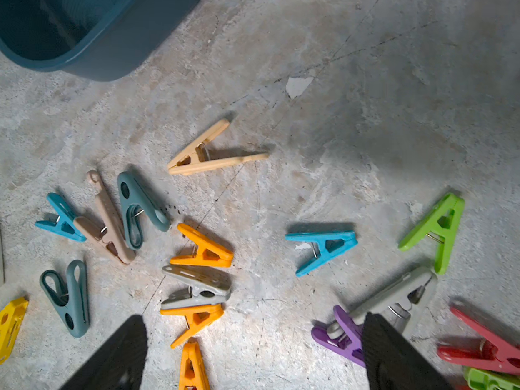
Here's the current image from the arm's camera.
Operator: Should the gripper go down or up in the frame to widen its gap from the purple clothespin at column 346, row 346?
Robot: Up.
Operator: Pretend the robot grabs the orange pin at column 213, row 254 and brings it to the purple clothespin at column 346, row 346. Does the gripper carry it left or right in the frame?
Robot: Right.
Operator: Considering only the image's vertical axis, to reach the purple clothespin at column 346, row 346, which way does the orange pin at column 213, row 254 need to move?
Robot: Down.
